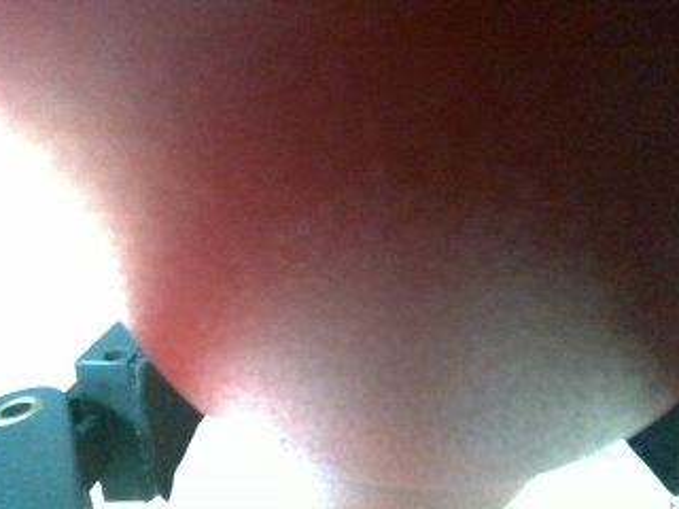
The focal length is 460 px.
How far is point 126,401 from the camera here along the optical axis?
0.07 meters

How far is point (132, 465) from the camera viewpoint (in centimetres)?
7.4

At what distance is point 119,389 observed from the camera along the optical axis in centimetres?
6.9

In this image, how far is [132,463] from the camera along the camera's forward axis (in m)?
0.07

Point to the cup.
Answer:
[414, 213]
